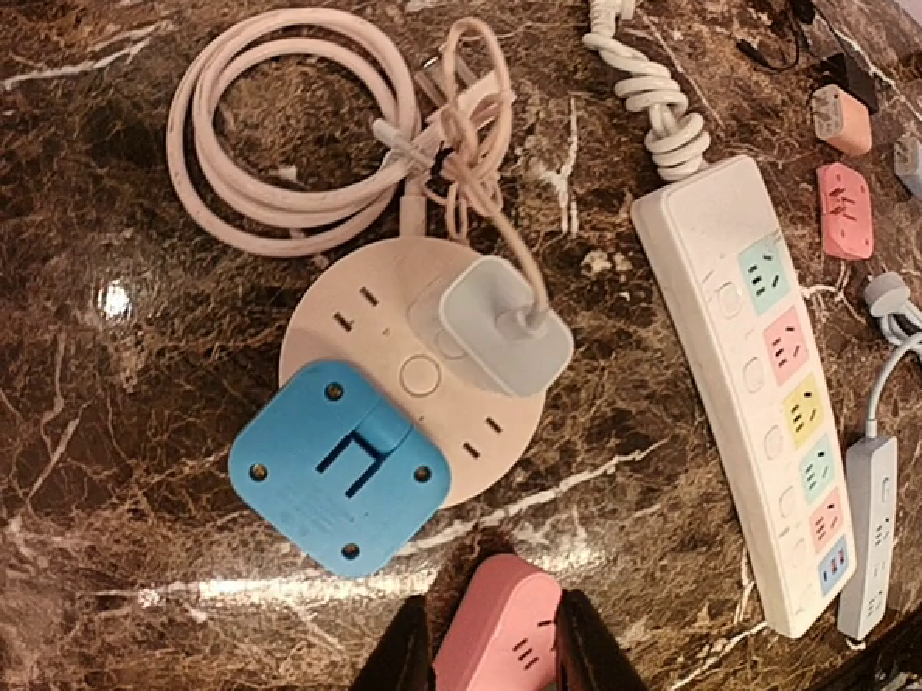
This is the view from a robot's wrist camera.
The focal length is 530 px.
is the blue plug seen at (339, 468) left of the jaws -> yes
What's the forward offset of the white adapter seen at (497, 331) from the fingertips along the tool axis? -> 7.6cm
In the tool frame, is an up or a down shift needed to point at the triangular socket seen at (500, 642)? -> down
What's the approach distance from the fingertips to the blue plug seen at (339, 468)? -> 6.7cm
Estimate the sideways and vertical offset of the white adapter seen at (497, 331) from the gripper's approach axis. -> right: 0.1cm; up: 2.5cm
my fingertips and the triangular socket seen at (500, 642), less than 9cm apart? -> no
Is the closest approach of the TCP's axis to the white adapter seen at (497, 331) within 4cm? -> yes
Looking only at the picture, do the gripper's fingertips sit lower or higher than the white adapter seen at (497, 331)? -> lower
